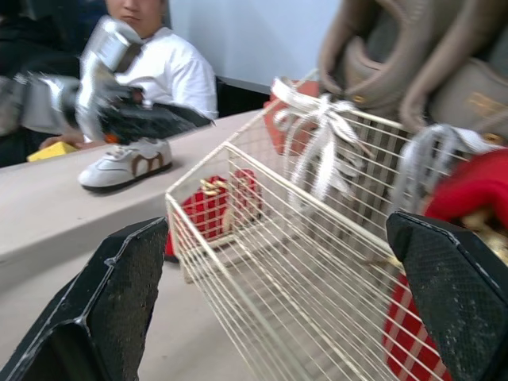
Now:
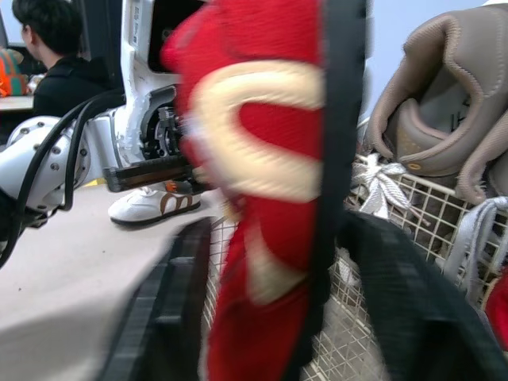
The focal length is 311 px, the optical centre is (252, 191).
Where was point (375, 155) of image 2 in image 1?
[327, 95]
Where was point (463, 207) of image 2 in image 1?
[407, 138]
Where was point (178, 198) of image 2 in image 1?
[148, 160]
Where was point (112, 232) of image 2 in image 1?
[84, 198]
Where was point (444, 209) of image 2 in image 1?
[391, 141]
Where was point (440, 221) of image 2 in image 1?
[388, 153]
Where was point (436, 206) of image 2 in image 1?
[385, 140]
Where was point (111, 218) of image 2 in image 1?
[82, 185]
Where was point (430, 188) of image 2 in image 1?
[379, 123]
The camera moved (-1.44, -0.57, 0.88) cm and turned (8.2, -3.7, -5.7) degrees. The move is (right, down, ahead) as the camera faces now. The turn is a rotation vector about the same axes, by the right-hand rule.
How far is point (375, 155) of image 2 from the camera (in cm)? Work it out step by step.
Match in image 1: (327, 95)
Lens distortion: small
With the camera's turn undone = (327, 95) rotated by (-8.2, 3.7, 5.7) degrees = (353, 149)
Disparity in x = 353 - 375 = -22 px
Pixels from centre = 353 - 252 = 101 px
Depth = (focal length * move right - pixels from centre * move ahead) / disparity = (311 * (-1.44) - 101 * 0.88) / (-22) = (-447.84 - 88.88) / (-22) = -536.72 / (-22) = 24.4 cm
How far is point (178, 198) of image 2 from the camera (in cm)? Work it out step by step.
Match in image 1: (148, 160)
Lens distortion: small
With the camera's turn undone = (148, 160) rotated by (-8.2, 3.7, 5.7) degrees = (172, 196)
Disparity in x = 172 - 178 = -6 px, too small to triangulate
Depth ~ 50.7 cm
